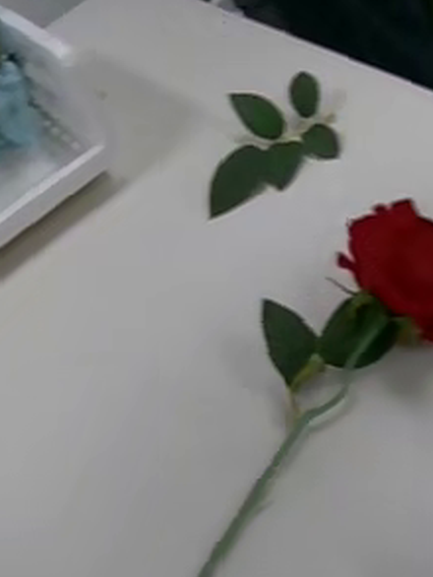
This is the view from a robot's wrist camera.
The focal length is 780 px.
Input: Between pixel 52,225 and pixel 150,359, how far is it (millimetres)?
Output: 220 millimeters
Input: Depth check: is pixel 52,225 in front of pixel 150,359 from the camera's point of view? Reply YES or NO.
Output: NO
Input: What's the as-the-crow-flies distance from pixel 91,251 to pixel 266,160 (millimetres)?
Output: 169 millimeters
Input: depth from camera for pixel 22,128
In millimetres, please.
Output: 814 millimeters
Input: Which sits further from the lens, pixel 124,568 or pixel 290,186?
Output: pixel 290,186
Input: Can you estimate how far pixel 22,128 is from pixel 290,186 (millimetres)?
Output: 321 millimeters
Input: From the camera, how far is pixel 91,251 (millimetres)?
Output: 679 millimeters
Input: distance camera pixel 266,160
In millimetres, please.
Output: 660 millimeters
